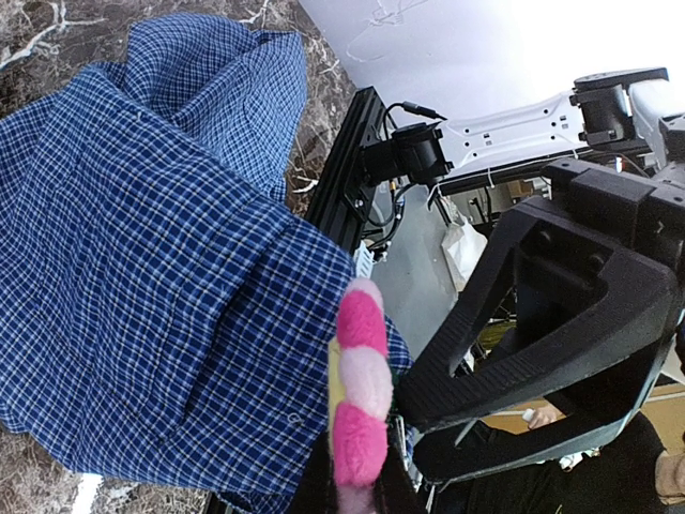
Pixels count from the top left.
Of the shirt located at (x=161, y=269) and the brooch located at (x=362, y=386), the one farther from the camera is the shirt.
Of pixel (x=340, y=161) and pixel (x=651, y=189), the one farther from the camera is pixel (x=340, y=161).
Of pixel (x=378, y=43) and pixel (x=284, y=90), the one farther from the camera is pixel (x=378, y=43).
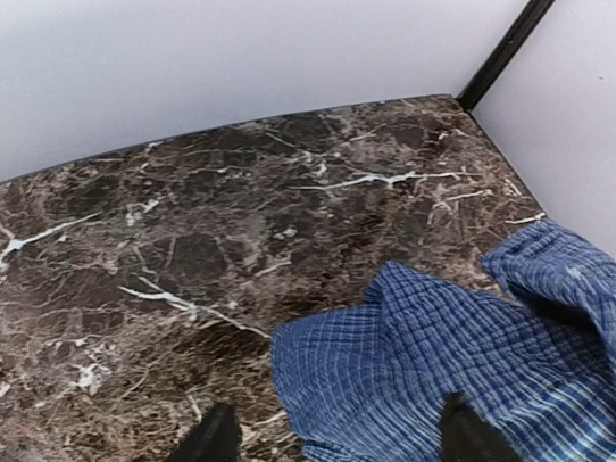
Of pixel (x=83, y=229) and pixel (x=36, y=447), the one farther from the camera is pixel (x=83, y=229).
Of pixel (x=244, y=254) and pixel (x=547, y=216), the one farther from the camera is pixel (x=547, y=216).
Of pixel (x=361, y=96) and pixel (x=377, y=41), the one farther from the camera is pixel (x=361, y=96).
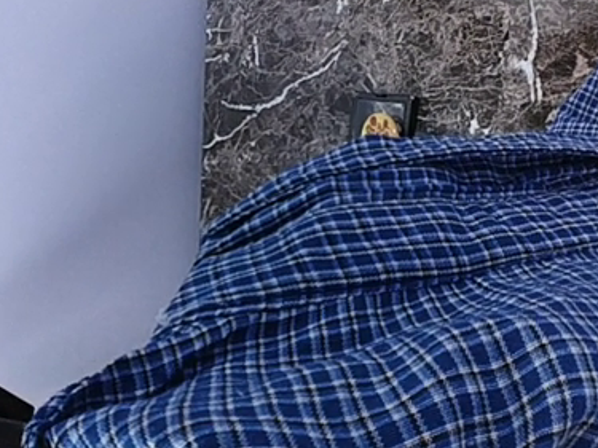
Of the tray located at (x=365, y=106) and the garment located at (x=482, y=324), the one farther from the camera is the tray.
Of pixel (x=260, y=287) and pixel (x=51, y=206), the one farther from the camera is pixel (x=51, y=206).
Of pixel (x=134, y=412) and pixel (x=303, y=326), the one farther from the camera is pixel (x=303, y=326).
